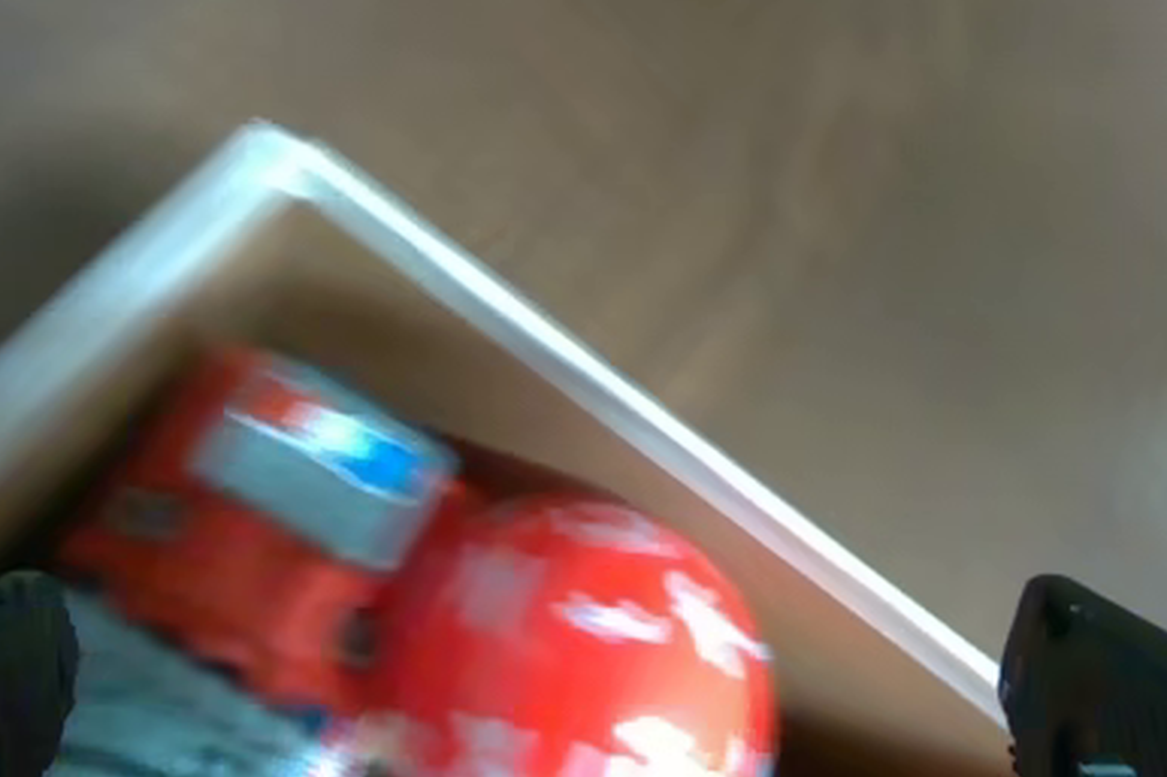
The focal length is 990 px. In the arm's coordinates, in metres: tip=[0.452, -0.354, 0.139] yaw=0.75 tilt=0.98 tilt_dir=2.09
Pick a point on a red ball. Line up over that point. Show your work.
Red ball: pixel (578, 699)
Spot straight below the gripper: (367, 691)
Gap right in the picture ≈ 0.028 m
Gap up in the picture ≈ -0.001 m
Picture right, in the arm's axes = (cos(yaw), sin(yaw)) = (cos(0.75), sin(0.75)) = (0.732, 0.682)
Picture up, in the arm's axes = (-sin(yaw), cos(yaw)) = (-0.682, 0.732)
Move = gap right · picture right + gap up · picture up = 0.028 · (0.732, 0.682) + (-0.001) · (-0.682, 0.732) = (0.021, 0.018) m
New position = tip + move = (0.452, -0.354) + (0.021, 0.018) = (0.473, -0.336) m
Length of the move = √(0.021² + 0.018²) = 0.028 m
Lined up already (within 0.02 m)? 0.028 ≥ 0.02, so no
